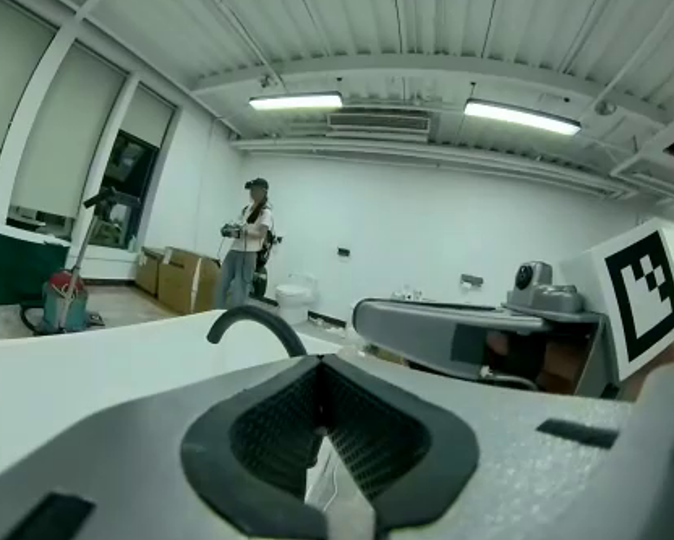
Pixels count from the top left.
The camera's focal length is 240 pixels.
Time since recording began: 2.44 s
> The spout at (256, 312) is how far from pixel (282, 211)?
12.3ft
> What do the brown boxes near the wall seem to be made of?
Cardboard
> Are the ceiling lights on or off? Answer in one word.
On
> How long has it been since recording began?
2.44 s
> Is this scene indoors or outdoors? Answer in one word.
Indoors
